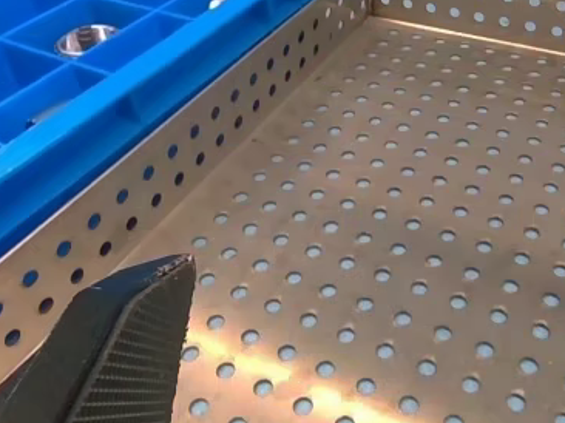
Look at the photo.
If you measured straight from the spot at pixel (224,186) to the spot at pixel (167,142) with a ruler, what would you get?
1. 42 mm
2. 191 mm
3. 90 mm
1
Which is nearer to us in this shot, the spot at pixel (360,386) or the spot at pixel (204,158)?
1. the spot at pixel (204,158)
2. the spot at pixel (360,386)
2
Which lies at a shorter distance from the camera: the spot at pixel (331,93) or the spot at pixel (167,142)?
1. the spot at pixel (167,142)
2. the spot at pixel (331,93)
1
